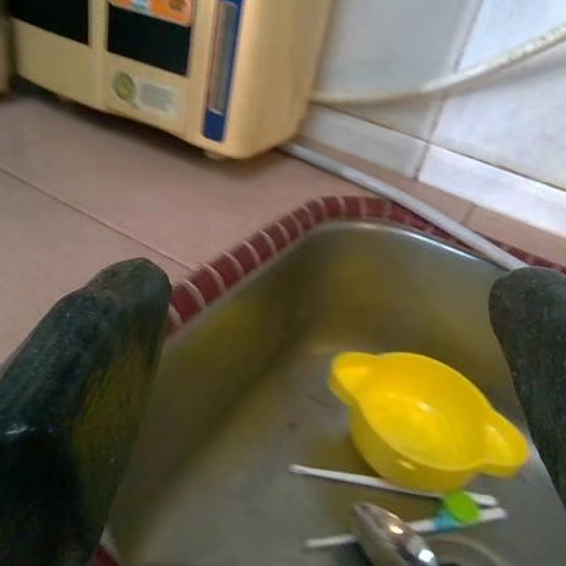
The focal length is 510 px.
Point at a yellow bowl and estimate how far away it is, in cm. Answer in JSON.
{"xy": [421, 420], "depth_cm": 37.0}
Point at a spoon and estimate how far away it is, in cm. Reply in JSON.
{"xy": [389, 542], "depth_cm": 31.2}
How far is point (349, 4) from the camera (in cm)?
43.8
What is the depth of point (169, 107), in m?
0.353
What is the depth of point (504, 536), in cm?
35.1
